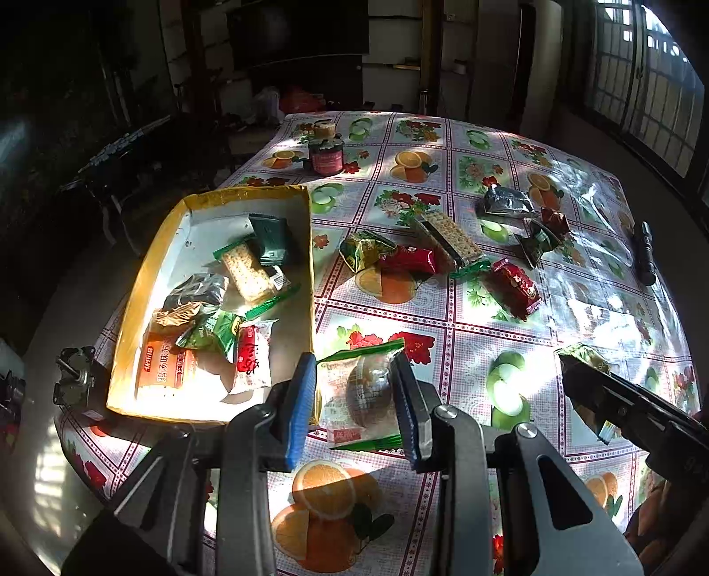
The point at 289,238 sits 0.295 m from the camera.
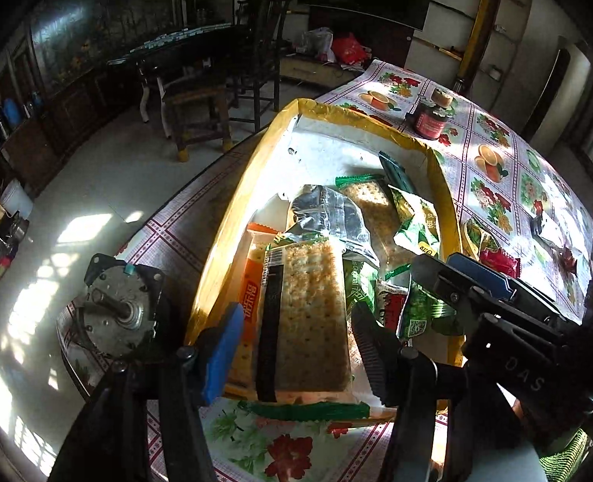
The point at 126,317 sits 0.096 m from the camera.
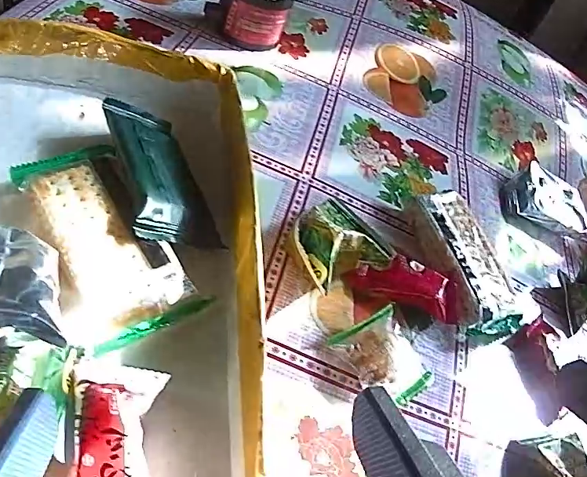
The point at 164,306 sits 0.196 m from the camera.
